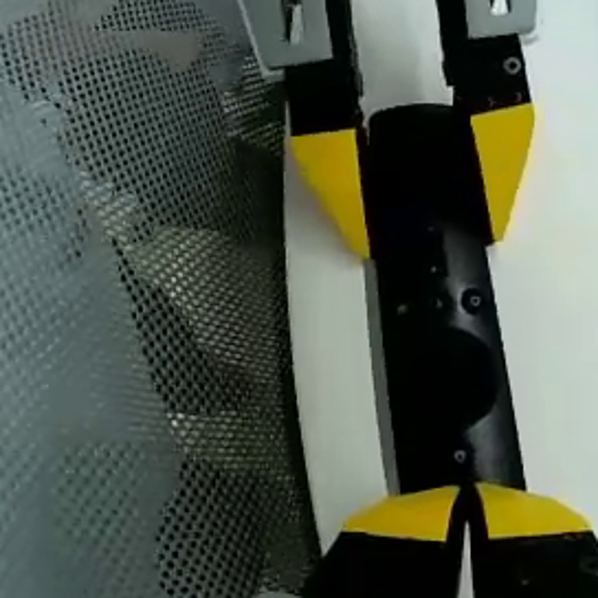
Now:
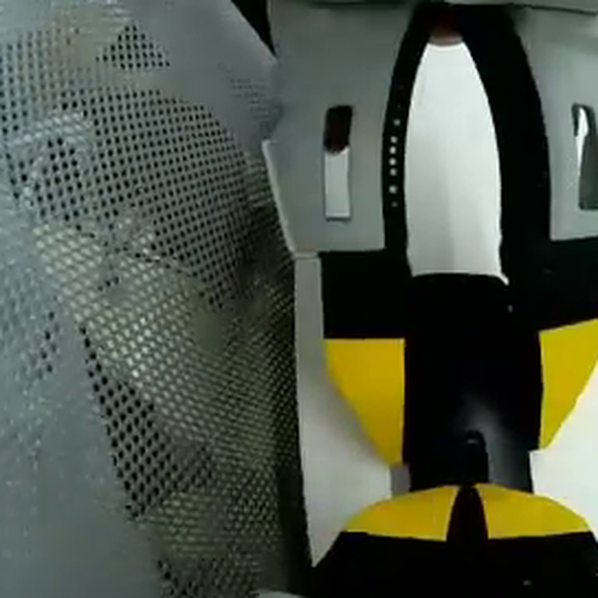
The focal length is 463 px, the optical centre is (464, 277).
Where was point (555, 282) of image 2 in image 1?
[481, 76]
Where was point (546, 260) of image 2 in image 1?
[471, 59]
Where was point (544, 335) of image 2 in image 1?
[475, 119]
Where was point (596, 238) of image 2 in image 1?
[510, 36]
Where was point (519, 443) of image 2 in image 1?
[477, 241]
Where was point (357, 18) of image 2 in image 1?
out of view
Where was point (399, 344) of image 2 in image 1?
[350, 134]
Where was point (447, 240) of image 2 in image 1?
[418, 90]
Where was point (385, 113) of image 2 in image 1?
out of view
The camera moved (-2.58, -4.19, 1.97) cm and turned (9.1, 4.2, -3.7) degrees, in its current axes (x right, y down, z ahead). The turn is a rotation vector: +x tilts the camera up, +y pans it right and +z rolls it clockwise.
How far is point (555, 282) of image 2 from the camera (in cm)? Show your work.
In image 1: (481, 76)
Lens distortion: too large to triangulate
Depth ≈ 12.4 cm
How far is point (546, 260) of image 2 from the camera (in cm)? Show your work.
In image 1: (471, 59)
Lens distortion: too large to triangulate
Depth ≈ 12.2 cm
